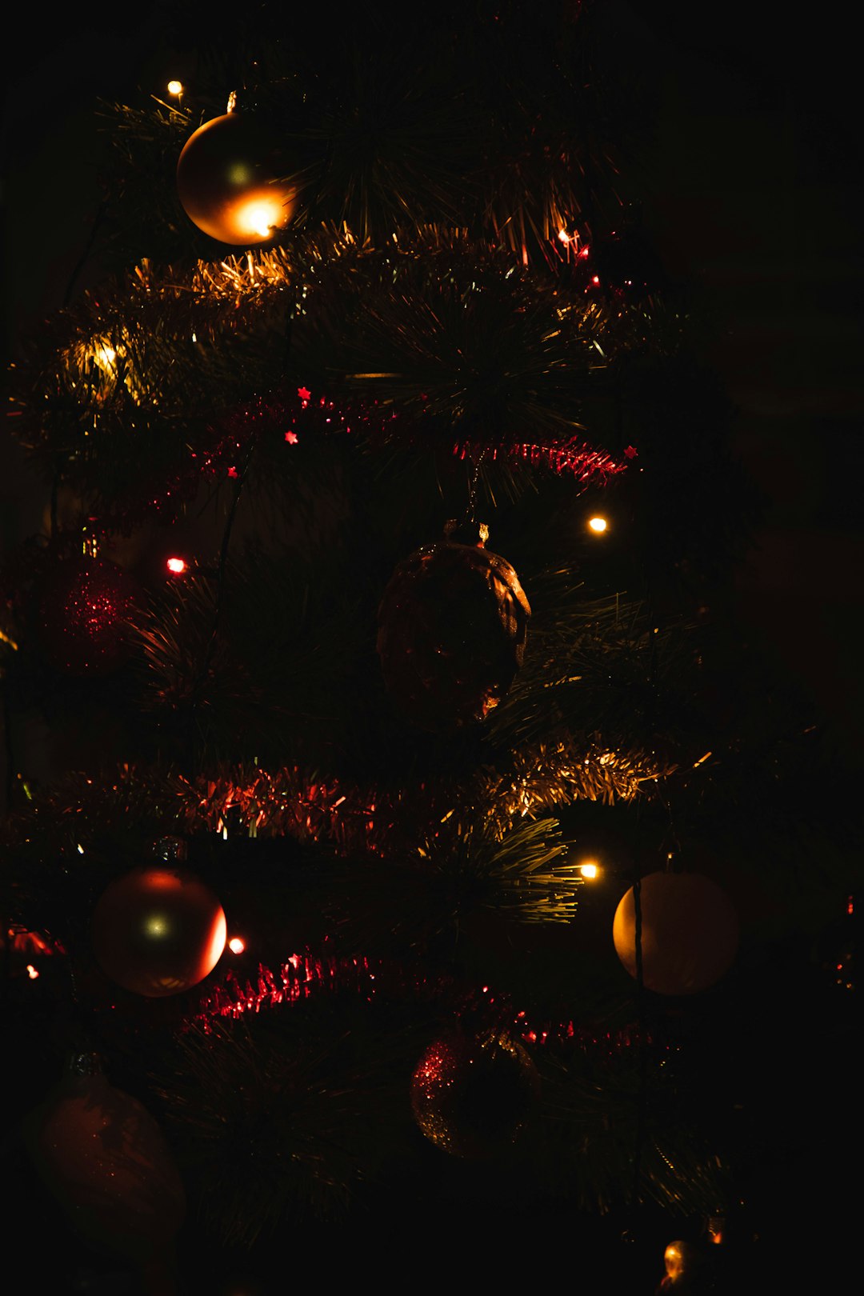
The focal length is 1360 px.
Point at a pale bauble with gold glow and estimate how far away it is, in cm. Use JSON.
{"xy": [234, 182], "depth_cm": 62.0}
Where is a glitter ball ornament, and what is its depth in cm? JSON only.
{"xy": [452, 633], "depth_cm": 59.2}
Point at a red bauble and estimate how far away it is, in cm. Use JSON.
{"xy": [106, 1164], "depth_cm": 63.1}
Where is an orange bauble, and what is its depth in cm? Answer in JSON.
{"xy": [158, 932], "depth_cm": 62.3}
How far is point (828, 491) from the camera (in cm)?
85.3
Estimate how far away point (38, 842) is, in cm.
66.4
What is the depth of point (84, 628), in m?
0.704
